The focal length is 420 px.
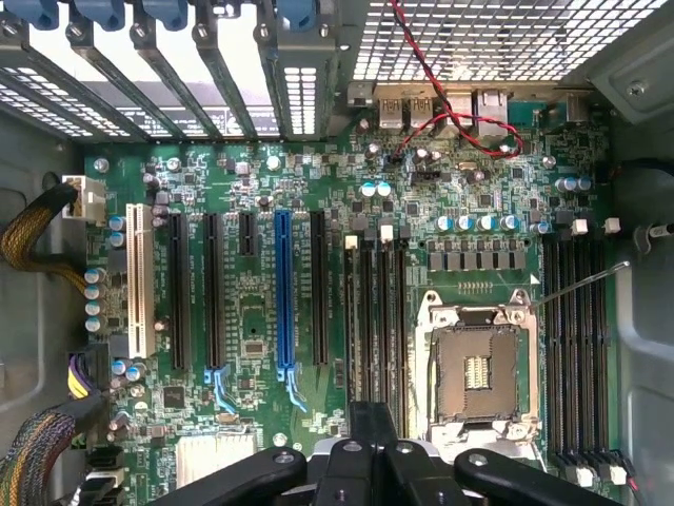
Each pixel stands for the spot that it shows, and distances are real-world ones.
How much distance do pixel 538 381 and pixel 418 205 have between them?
133mm

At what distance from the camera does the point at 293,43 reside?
0.139 m

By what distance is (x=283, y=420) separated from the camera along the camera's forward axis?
247 millimetres

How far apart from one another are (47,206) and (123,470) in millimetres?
159

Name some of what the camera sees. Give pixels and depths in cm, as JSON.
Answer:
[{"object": "empty processor socket", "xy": [475, 369], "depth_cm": 25.3}]

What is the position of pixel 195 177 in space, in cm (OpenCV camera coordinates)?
(-8.3, -4.8, 24.5)

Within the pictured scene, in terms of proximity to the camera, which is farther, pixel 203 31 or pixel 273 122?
pixel 273 122

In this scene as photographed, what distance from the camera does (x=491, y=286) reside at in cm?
25.4

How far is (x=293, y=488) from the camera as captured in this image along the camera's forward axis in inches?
3.49

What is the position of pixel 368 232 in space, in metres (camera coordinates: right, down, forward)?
(0.018, -0.014, 0.231)

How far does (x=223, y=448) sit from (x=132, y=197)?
0.512ft

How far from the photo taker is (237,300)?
0.246 metres

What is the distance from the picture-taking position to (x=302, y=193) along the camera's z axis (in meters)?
0.249

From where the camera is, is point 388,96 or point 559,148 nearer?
point 388,96

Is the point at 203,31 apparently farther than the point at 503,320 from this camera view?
No

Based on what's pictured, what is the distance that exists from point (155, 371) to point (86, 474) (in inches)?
2.66

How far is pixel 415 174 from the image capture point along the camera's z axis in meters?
0.244

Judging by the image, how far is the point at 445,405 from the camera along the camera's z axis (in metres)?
0.250
